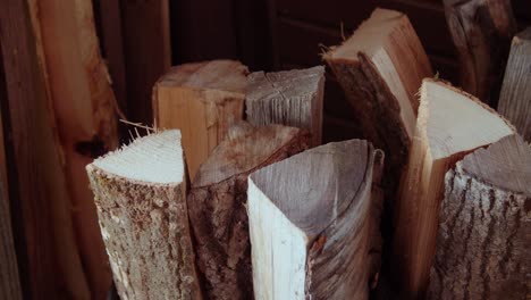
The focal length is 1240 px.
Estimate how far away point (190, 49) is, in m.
1.979
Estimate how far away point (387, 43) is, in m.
1.598
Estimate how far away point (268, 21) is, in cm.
209.8
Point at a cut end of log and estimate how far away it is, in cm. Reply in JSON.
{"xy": [456, 121], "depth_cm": 143.7}
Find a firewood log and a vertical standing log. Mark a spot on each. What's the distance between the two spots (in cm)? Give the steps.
Firewood log: pixel (287, 99), depth ~ 152.9 cm
Vertical standing log: pixel (382, 83), depth ~ 155.9 cm
Difference across the image ~ 12.2 cm
Depth difference = 155.9 - 152.9 = 3.0 cm
Total distance = sqrt(difference across the image**2 + depth difference**2) = sqrt(12.2**2 + 3.0**2) = 12.6 cm
